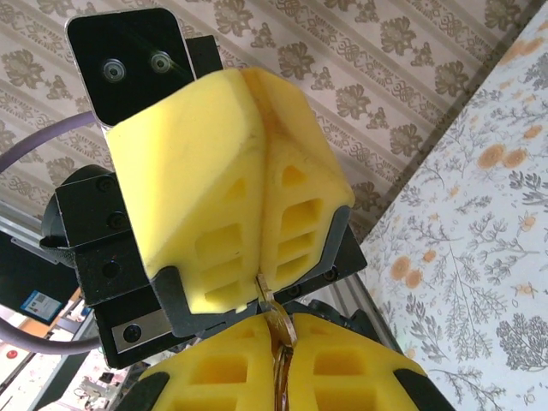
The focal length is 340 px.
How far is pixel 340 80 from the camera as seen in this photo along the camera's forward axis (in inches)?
25.16

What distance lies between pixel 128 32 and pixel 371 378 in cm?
13.7

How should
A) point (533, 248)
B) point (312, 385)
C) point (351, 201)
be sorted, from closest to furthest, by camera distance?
point (312, 385) < point (351, 201) < point (533, 248)

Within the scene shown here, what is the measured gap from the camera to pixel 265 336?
7.7cm

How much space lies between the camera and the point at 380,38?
620mm

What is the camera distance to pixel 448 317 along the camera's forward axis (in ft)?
1.264

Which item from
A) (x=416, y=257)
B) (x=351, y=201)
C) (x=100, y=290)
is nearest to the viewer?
(x=351, y=201)

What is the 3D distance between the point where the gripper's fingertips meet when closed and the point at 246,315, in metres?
0.014

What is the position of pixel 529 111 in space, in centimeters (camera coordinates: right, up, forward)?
(33.8, 12.5, 44.1)

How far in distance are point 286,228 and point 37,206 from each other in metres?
0.778

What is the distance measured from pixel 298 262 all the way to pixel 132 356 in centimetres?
7.0

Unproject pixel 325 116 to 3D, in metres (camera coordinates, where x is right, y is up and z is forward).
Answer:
(0.097, 0.175, 0.657)

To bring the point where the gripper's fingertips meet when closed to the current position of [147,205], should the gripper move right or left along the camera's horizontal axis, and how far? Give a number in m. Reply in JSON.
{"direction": "left", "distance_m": 0.026}

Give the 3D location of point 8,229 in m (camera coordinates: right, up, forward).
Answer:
(-0.534, -0.048, 0.660)

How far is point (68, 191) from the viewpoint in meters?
0.116

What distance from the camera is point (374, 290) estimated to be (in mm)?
536

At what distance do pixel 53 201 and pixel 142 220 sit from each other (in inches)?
6.16

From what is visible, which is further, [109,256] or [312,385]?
[109,256]

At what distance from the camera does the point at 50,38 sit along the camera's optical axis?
23.04 inches

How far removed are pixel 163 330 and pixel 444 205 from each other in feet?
1.568

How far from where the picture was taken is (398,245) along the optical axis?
21.38 inches

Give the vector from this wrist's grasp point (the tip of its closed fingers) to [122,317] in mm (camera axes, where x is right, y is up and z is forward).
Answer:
(-56, -4, 25)

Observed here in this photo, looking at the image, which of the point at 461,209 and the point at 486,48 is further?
the point at 486,48

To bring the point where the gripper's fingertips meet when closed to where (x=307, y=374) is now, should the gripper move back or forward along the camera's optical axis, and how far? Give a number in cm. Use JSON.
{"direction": "back", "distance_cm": 3.1}

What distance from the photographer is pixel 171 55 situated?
13.3 centimetres

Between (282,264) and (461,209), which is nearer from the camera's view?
(282,264)

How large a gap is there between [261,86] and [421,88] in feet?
2.269
